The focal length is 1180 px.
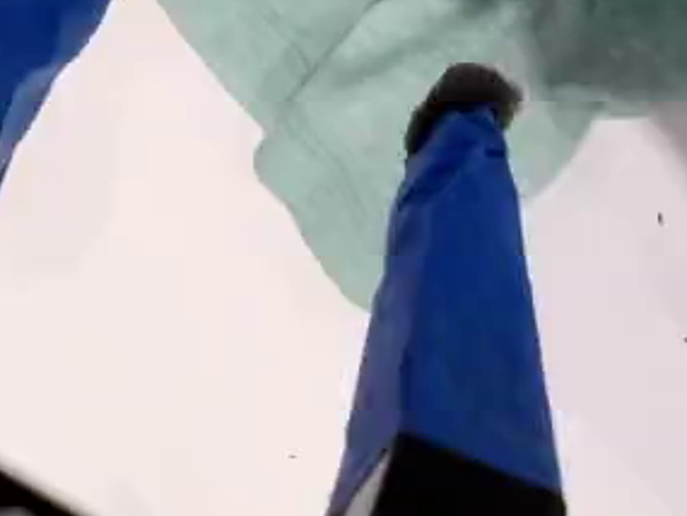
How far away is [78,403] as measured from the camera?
0.350 m

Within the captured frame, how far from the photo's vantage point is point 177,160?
277 millimetres

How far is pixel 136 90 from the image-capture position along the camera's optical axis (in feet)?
0.897

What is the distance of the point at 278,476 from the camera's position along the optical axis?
0.315 metres

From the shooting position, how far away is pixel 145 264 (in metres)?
0.300

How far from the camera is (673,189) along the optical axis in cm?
20.2

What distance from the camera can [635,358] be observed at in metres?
0.225

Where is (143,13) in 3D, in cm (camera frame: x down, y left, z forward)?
(-5.4, 4.4, 26.1)

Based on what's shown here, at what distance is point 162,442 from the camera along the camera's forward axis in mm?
336

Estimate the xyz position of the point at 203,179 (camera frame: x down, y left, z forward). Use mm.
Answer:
(-18, 32, 274)

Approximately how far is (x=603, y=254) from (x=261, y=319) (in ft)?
0.319

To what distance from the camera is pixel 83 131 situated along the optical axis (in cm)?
29.0

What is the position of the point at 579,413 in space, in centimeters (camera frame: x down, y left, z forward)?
(3.2, -4.8, 24.2)
